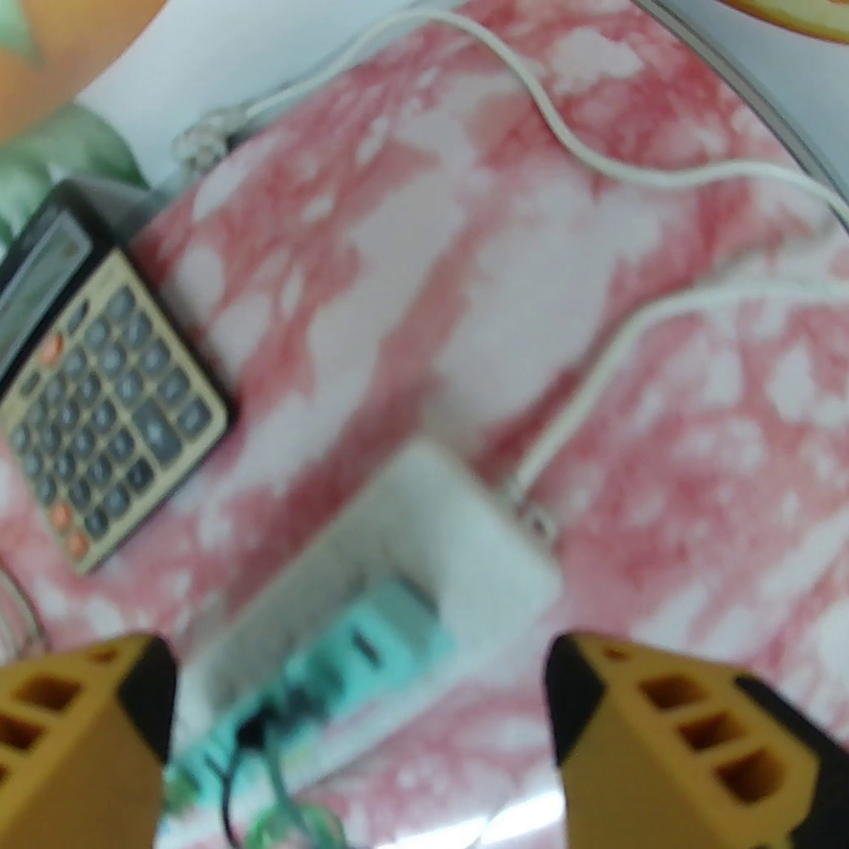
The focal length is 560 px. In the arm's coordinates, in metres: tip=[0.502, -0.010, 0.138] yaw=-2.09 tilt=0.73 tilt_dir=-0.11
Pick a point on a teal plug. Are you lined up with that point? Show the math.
Teal plug: pixel (385, 630)
Where the gripper would land, going straight down: (464, 591)
Error right in the image ≈ -0.015 m
Error up in the image ≈ -0.005 m
Image right, in the arm's axes = (cos(yaw), sin(yaw)) = (cos(-2.09), sin(-2.09)) = (-0.496, -0.868)
Image up, in the arm's axes = (-sin(yaw), cos(yaw)) = (0.868, -0.496)
Move = error right × image right + error up × image up = -0.015 × (-0.496, -0.868) + (-0.005) × (0.868, -0.496) = (0.003, 0.015) m
Target = tip + move = (0.502, -0.010) + (0.003, 0.015) = (0.505, 0.005) m
Distance to move = √(0.003² + 0.015²) = 0.015 m
Lined up (within 0.02 m)? 0.015 < 0.02, so yes
